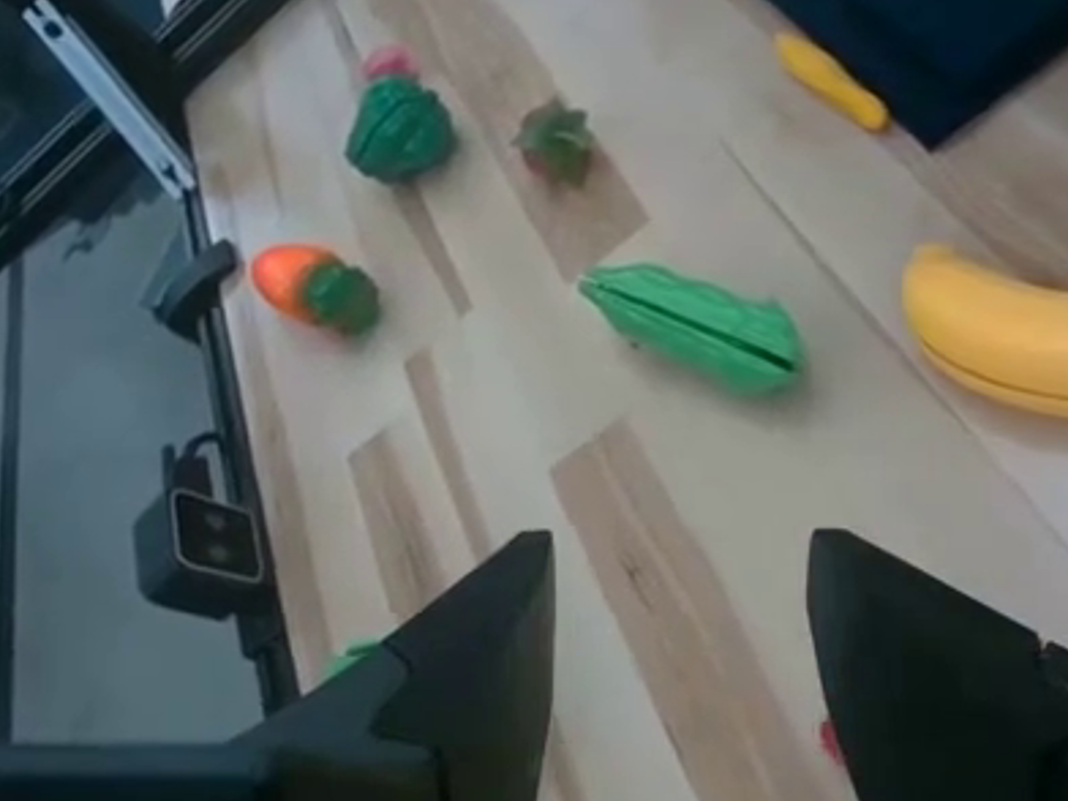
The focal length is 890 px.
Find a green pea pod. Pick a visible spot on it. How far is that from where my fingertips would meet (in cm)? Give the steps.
Where the fingertips would meet: at (687, 563), depth ~ 10.9 cm
Green pea pod: at (720, 333), depth ~ 30.7 cm
Forward = object depth - fingertip depth = 30.7 - 10.9 = 19.8 cm
Right of the fingertips ~ 3.1 cm
Down from the fingertips ~ -4.5 cm
Distance = sqrt(forward**2 + right**2 + down**2) = sqrt(19.8**2 + 3.1**2 + (-4.5)**2) = 20.5 cm
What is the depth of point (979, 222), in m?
0.307
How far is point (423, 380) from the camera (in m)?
0.411
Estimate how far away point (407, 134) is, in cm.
44.9
